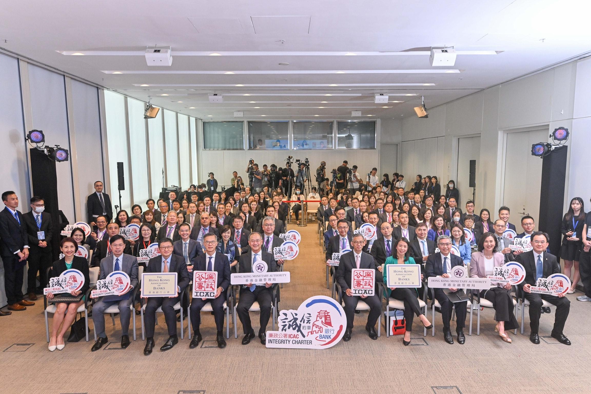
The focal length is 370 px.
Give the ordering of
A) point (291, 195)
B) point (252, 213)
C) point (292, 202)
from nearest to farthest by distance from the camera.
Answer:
point (252, 213), point (292, 202), point (291, 195)

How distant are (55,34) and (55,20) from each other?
0.66 meters

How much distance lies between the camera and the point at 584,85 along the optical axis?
6.32m

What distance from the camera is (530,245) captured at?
546 cm

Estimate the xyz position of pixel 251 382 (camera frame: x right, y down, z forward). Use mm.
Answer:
(-433, 1825, 3666)

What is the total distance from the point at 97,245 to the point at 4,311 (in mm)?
1589

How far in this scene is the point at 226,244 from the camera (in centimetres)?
577

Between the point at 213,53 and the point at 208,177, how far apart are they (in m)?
12.6

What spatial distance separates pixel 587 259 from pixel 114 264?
22.1ft

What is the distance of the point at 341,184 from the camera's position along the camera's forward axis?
15391 millimetres

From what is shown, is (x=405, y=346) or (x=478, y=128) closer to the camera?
(x=405, y=346)

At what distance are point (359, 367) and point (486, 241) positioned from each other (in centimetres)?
228

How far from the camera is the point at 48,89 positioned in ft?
22.9

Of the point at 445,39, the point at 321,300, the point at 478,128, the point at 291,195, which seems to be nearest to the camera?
the point at 321,300

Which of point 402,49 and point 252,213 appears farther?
point 252,213

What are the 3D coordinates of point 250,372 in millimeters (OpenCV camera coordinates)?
(-464, 1810, 3838)

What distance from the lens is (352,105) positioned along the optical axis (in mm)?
12586

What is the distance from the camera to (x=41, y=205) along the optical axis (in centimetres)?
577

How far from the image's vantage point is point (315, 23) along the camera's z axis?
4.66 m

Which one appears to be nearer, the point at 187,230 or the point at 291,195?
the point at 187,230

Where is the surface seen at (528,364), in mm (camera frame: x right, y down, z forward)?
(2466, 1772, 3936)

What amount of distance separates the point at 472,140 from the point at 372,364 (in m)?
9.11

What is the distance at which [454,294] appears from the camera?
15.1 feet
